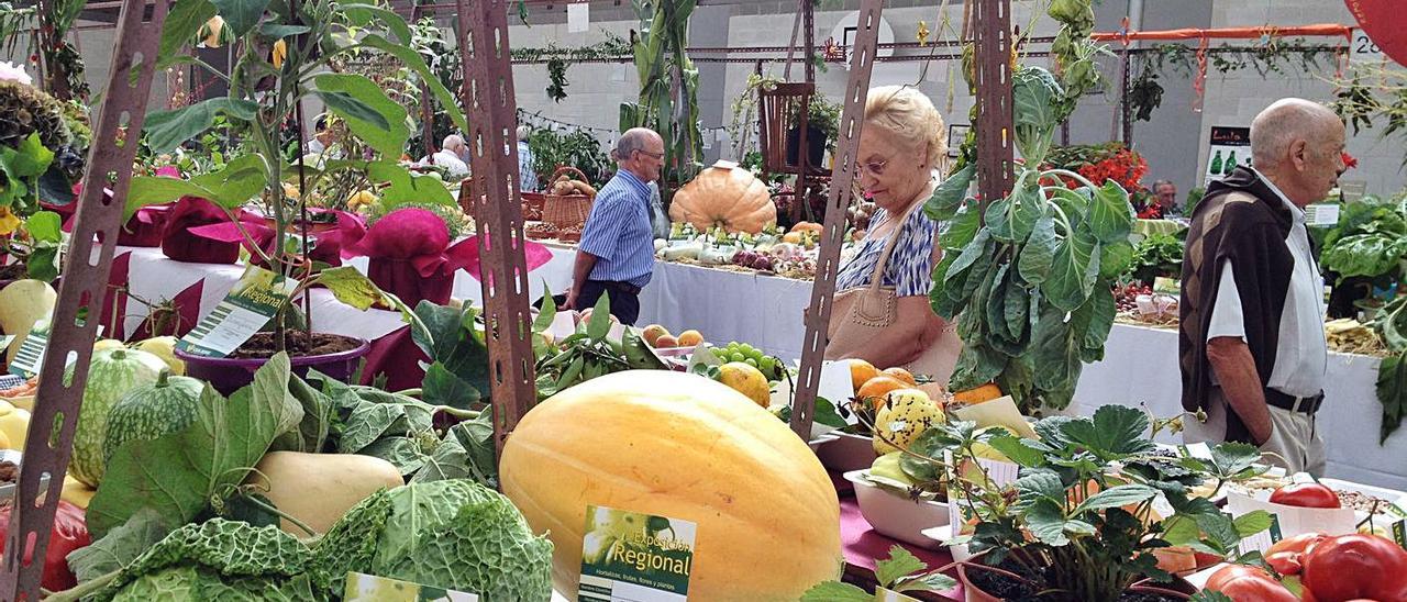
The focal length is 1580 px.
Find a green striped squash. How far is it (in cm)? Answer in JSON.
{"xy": [101, 402], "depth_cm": 231.8}
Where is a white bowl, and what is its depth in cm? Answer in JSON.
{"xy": [898, 512], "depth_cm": 258.1}
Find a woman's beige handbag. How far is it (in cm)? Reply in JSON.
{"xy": [881, 315], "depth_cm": 426.6}
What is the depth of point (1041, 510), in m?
2.153
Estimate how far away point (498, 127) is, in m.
2.262
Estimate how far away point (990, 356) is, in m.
3.117
